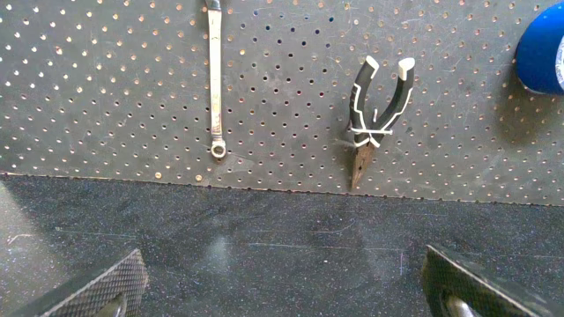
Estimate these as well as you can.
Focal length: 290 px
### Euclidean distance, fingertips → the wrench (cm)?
26.9 cm.

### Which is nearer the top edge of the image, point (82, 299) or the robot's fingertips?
The robot's fingertips.

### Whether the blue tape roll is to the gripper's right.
Yes.

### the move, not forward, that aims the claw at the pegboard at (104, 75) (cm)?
Left: 20.7 cm, up: 1.7 cm.

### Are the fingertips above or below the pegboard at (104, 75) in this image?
Below.

